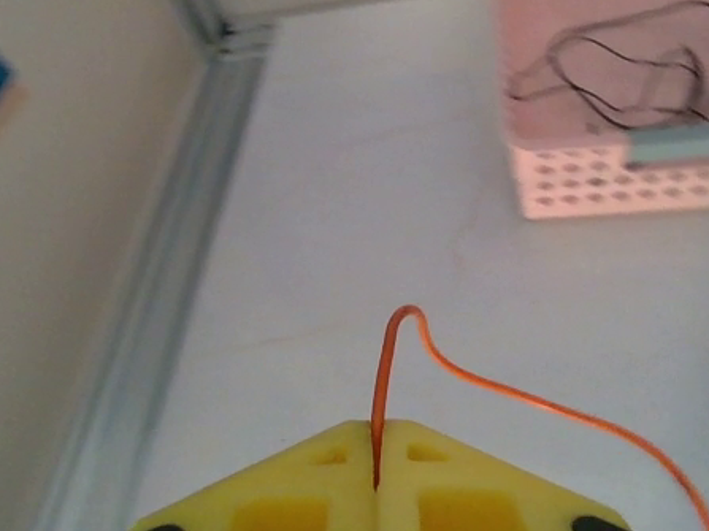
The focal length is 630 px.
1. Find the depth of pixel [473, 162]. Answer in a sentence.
In camera coordinates, pixel [473, 162] has a depth of 44.1 cm.
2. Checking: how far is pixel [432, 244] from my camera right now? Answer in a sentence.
Measured from the camera, pixel [432, 244] is 41.2 cm away.
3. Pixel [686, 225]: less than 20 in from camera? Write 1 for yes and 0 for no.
1
